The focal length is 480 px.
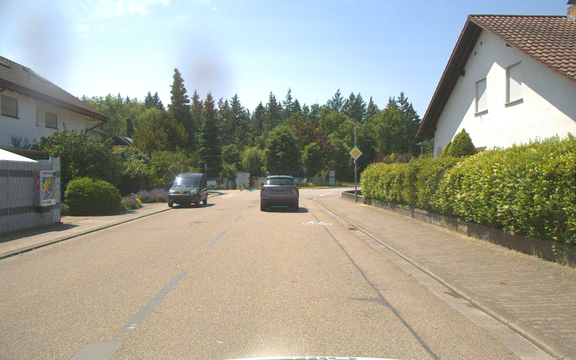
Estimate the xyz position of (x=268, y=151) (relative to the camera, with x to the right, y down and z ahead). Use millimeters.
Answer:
(-3781, -3766, 75774)

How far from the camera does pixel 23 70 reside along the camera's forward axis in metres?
30.2

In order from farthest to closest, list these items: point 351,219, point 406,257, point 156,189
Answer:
point 156,189, point 351,219, point 406,257

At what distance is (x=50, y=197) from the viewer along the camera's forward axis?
15.1 meters

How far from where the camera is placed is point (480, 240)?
11.3m

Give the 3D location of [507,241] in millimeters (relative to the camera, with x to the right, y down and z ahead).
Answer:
(4502, 1277, 10146)

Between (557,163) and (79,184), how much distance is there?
17.8m

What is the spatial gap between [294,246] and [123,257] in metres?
3.62

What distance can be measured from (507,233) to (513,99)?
9.58 meters

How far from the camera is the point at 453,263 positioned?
28.1 feet

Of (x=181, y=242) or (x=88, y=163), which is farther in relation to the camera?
(x=88, y=163)

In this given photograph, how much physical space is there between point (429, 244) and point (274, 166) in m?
65.2

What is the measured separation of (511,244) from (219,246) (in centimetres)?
619

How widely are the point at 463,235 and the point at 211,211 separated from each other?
42.6ft

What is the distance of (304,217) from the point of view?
735 inches

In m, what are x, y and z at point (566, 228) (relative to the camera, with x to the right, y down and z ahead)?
(4.45, 0.80, 7.88)

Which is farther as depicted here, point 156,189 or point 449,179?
point 156,189

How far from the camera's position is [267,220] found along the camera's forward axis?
689 inches

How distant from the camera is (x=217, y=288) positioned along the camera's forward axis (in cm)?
668

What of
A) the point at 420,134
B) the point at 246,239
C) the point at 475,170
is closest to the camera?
the point at 475,170

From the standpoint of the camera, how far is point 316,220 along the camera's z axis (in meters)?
17.5

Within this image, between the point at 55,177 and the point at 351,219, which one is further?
the point at 351,219

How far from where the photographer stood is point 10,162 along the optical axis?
522 inches
